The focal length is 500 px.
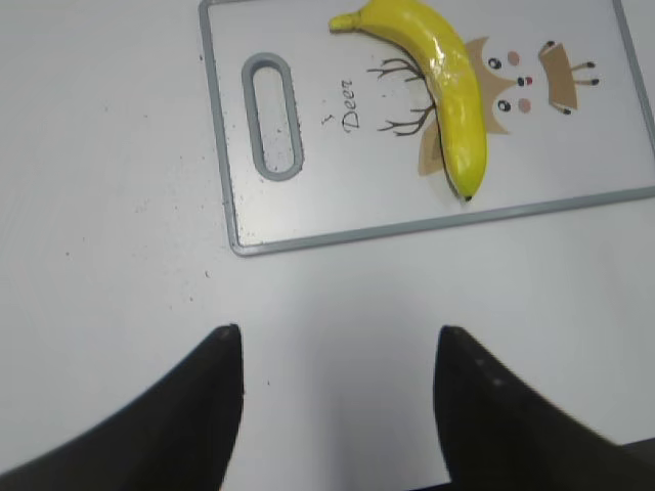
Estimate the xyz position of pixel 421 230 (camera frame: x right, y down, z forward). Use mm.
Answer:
(74, 1, 408)

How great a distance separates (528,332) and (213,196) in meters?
0.274

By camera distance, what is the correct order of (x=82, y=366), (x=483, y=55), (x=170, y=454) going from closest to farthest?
(x=170, y=454)
(x=82, y=366)
(x=483, y=55)

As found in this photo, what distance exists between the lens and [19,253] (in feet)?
1.333

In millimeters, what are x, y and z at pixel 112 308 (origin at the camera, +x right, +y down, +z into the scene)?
(-173, 63, 400)

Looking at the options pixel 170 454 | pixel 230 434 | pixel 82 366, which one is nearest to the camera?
pixel 170 454

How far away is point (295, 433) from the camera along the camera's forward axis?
38.6cm

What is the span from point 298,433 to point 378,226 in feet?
0.563

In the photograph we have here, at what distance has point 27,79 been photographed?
42.8 centimetres

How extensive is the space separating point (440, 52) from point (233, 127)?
177 mm

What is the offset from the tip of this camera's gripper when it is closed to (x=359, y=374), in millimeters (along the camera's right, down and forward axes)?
(21, 81, 273)

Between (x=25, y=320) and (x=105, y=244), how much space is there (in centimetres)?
8.4

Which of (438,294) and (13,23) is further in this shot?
(13,23)

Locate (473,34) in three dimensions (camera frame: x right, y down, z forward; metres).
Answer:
(0.122, -0.166, 0.432)

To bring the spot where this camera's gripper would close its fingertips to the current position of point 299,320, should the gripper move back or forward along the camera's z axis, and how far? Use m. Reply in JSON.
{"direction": "forward", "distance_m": 0.279}

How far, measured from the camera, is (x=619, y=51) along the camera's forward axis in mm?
430

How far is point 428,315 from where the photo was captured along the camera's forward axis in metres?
0.399

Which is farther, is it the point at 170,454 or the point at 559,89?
the point at 559,89

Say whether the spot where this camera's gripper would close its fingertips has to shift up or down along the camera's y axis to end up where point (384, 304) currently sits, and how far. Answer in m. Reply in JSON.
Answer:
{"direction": "down", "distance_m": 0.028}

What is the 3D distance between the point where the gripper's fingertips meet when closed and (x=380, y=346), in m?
0.285

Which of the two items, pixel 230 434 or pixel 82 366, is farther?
pixel 82 366

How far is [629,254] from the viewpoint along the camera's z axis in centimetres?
40.7

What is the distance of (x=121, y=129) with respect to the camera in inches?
16.60

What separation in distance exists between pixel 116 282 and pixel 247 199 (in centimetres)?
12.3

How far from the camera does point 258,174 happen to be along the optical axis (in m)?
0.413

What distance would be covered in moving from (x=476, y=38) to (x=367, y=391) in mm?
306

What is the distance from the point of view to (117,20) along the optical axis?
43.6 centimetres
